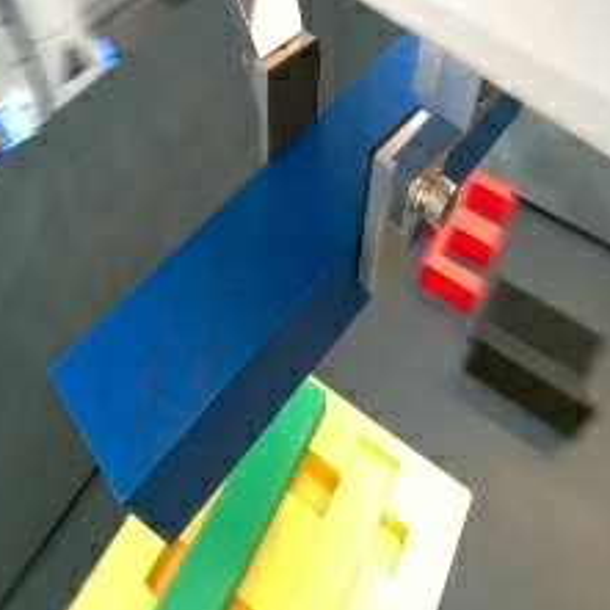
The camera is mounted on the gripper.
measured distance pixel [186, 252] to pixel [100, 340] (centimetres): 3.4
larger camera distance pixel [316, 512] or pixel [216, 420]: pixel [316, 512]
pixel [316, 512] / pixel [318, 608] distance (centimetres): 6.3
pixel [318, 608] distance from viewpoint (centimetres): 32.2
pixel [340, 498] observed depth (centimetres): 35.8
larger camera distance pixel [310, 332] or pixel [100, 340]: pixel [310, 332]
